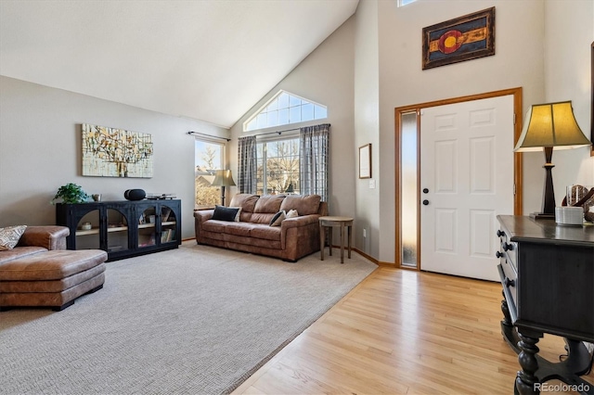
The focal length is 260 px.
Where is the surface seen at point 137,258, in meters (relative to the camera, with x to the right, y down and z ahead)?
(-2.44, 0.93, 4.06)

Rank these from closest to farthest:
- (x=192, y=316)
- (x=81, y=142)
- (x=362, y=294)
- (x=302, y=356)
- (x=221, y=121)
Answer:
1. (x=302, y=356)
2. (x=192, y=316)
3. (x=362, y=294)
4. (x=81, y=142)
5. (x=221, y=121)

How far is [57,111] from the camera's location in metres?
3.73

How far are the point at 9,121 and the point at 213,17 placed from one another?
2925 millimetres

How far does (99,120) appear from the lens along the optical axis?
4.15 meters

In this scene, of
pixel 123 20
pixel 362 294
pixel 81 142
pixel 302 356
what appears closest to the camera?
pixel 302 356

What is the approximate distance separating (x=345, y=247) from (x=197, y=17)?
4.10 m

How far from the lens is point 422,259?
3332 mm

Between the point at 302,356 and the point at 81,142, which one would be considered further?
the point at 81,142

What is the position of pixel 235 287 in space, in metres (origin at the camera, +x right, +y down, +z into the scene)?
(-0.65, 0.96, 2.81)

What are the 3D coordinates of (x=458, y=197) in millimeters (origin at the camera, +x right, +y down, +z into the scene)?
(1908, -5, 3137)

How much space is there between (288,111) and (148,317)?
14.3 ft

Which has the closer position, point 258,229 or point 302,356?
point 302,356

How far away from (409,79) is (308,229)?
2462 millimetres

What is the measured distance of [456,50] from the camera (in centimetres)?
311

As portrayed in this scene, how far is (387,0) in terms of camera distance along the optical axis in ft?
11.3

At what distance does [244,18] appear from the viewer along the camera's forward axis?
150 inches

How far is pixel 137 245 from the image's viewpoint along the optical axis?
4188 millimetres

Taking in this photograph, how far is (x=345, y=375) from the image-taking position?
1477 mm

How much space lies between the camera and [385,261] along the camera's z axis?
355cm

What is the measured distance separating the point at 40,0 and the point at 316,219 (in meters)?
4.07

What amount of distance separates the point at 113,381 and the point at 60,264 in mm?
1452

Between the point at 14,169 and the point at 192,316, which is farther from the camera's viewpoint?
the point at 14,169
